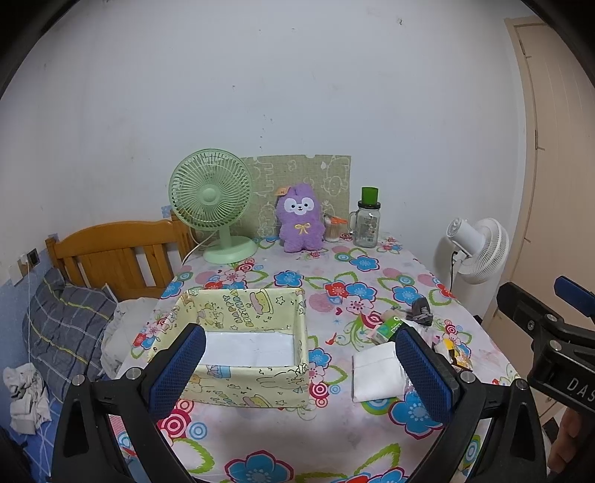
- Sorting the green fan and the green lid by pixel x in descending order, which comes first, the green fan or the green lid?
[A] the green fan
[B] the green lid
- B
- If a robot told to pick up whichever of the green lid or the green fan is on the left grabbed the wrong one, which did it grab?
[A] the green lid
[B] the green fan
- A
